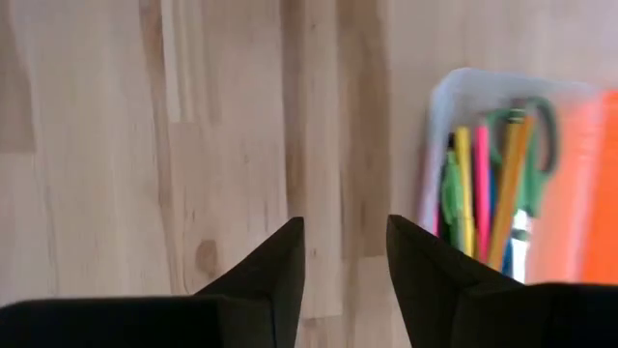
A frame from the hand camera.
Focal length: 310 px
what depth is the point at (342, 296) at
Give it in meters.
approximately 0.264 meters
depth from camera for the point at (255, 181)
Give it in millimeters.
approximately 248 millimeters
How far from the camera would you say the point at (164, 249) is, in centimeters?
approximately 24.3 centimeters
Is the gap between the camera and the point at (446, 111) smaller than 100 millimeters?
no
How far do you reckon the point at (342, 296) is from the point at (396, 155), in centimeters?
approximately 12.7 centimeters
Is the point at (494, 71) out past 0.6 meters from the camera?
no
